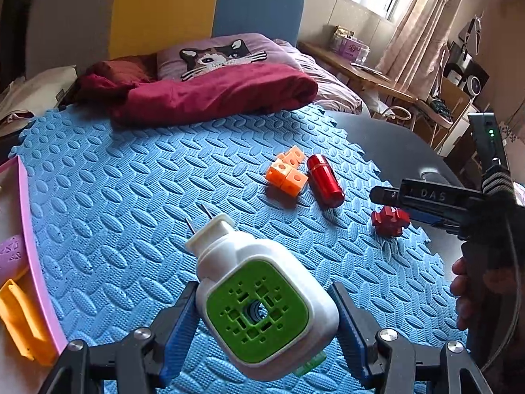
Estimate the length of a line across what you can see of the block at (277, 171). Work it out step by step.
Physical span: about 2.7 cm
Opposite edges: (270, 182), (284, 162)
Span in the image = sqrt((284 - 270)^2 + (182 - 162)^2) = 24 px
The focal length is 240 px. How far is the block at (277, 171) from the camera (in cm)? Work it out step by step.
Depth = focal length * physical span / span in the image = 240 * 2.7 / 24 = 27.0 cm
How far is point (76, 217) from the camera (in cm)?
18.1
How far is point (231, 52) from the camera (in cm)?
61.4
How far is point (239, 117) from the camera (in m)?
0.351
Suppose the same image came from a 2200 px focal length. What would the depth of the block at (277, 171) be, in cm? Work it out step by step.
Depth = focal length * physical span / span in the image = 2200 * 2.7 / 24 = 247.5 cm
